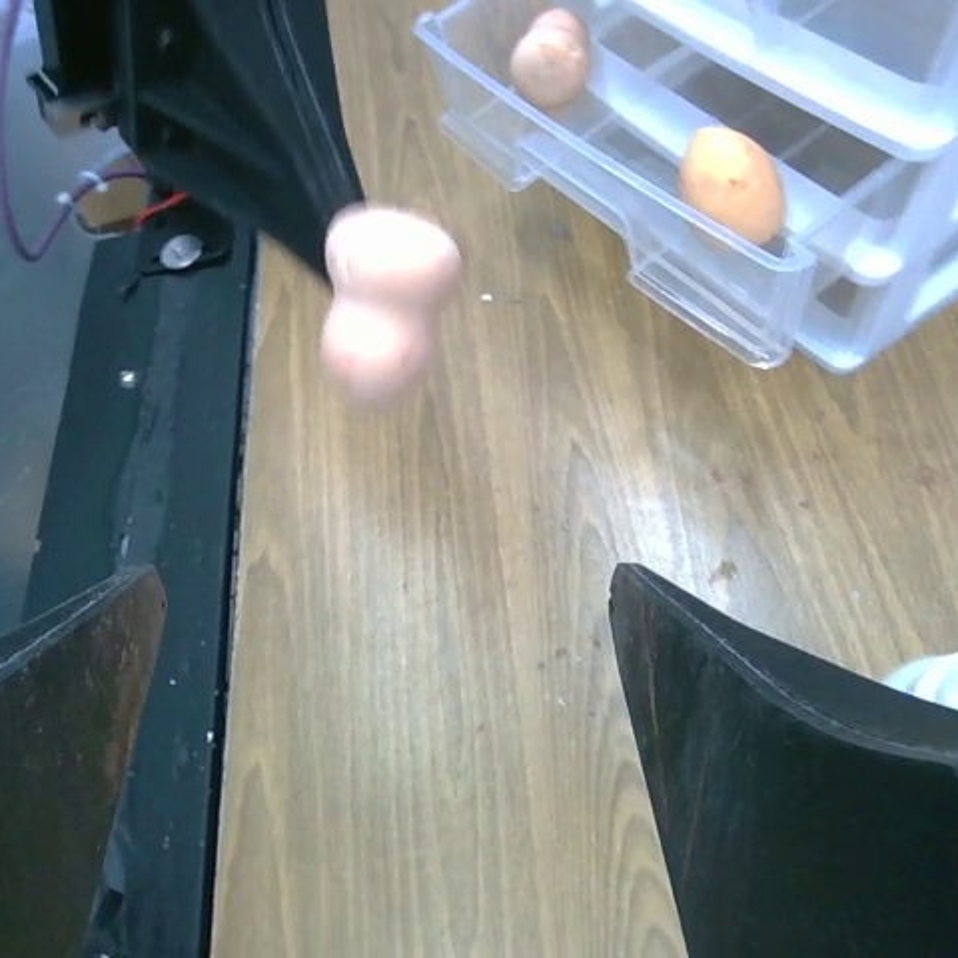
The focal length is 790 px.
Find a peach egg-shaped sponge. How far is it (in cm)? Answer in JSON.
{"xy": [731, 180], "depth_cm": 30.9}
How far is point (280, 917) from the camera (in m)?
0.336
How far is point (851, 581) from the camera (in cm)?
33.6
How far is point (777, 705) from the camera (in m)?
0.081
